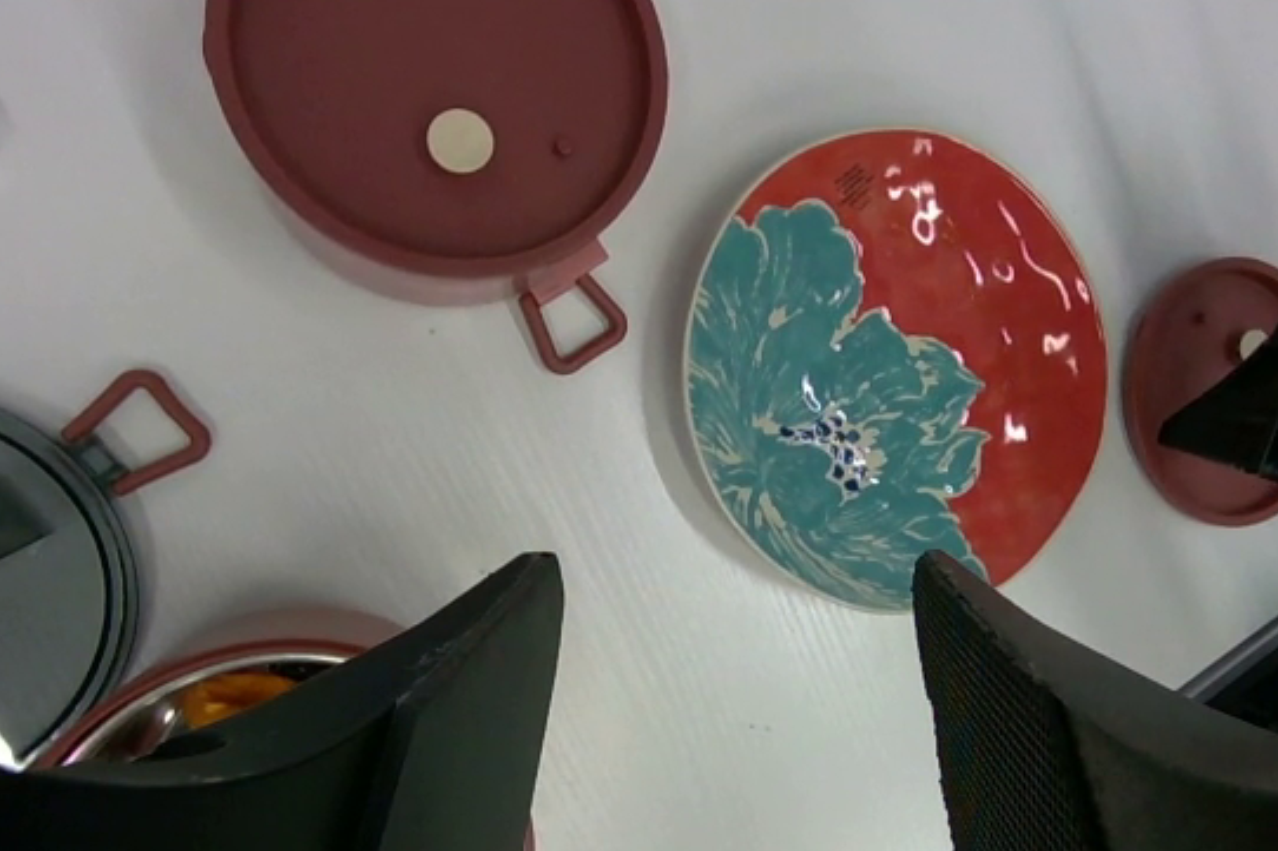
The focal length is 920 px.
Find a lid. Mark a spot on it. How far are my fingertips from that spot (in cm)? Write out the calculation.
Where the fingertips would meet: pixel (730, 575), depth ~ 14.9 cm
Lid: pixel (437, 60), depth ~ 30.3 cm
Ahead = object depth - fingertip depth = 30.3 - 14.9 = 15.4 cm
Right of the fingertips ~ -9.6 cm
Down from the fingertips ~ -15.0 cm
Straight-line distance = sqrt(ahead**2 + right**2 + down**2) = sqrt(15.4**2 + (-9.6)**2 + (-15.0)**2) = 23.5 cm
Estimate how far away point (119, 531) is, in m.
0.32
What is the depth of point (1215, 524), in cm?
49.1
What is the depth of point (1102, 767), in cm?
7.2
